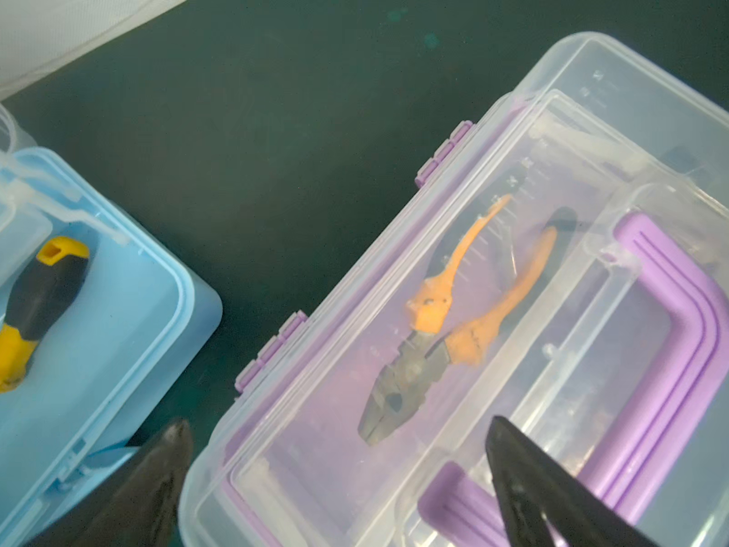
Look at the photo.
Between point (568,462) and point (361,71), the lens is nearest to point (568,462).
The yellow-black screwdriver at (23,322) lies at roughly 19cm from the camera.
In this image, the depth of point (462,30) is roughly 28cm.
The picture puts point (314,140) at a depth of 25cm.
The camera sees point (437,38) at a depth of 27cm.
